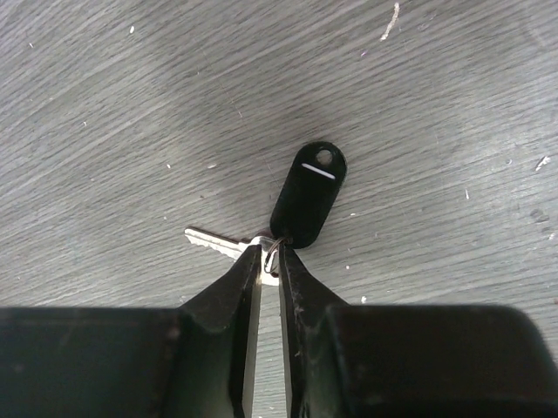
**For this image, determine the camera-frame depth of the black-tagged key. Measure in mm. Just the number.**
138

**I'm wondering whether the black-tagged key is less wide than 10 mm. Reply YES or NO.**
NO

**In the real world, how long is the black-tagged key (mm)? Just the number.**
44

